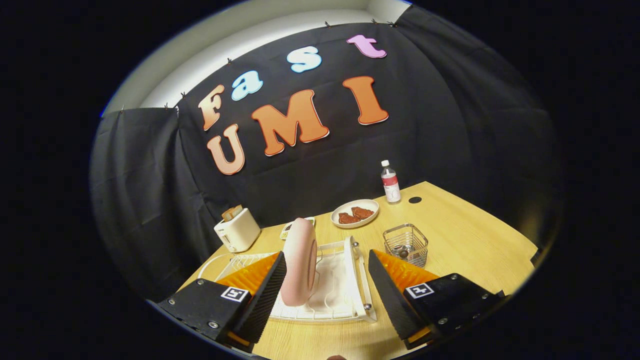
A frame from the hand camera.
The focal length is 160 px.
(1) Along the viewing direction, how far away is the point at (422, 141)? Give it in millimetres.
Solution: Estimated at 683 millimetres.
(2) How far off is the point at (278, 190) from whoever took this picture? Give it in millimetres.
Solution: The point at (278, 190) sits about 855 millimetres away.
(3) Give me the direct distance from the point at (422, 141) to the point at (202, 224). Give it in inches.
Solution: Around 56.2 inches.
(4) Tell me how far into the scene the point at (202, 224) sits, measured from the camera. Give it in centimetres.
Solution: Maybe 84.6 centimetres.
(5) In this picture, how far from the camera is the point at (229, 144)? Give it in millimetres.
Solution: I'd estimate 811 millimetres.
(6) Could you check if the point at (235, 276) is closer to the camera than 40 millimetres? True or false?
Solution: False
